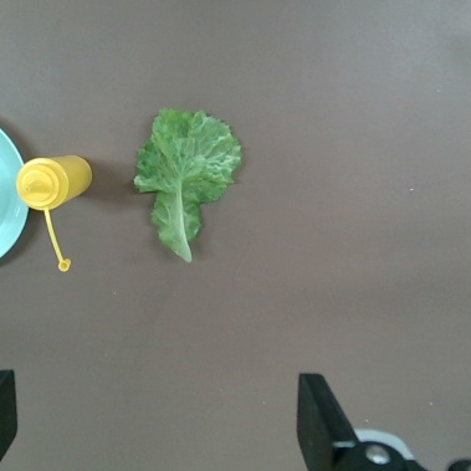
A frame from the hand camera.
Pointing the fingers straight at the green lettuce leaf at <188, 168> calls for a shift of 0.9 centimetres to the right and 6.2 centimetres up.
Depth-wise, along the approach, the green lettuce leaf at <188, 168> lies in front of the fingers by 39.6 centimetres.
